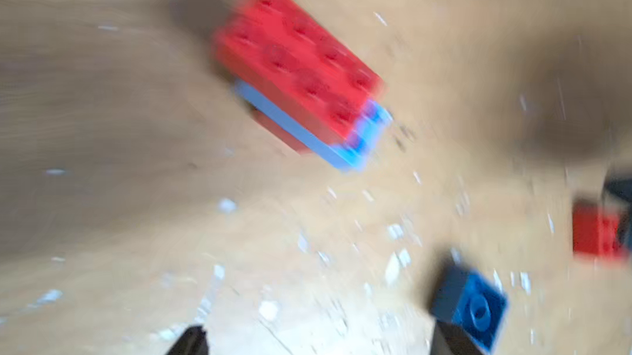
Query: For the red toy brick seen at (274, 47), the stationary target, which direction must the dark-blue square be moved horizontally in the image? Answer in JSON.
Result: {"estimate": "left"}
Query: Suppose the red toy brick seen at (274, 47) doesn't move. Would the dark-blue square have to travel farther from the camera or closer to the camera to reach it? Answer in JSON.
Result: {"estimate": "closer"}
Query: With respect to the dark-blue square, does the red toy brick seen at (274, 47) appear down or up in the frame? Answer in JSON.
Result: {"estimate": "up"}
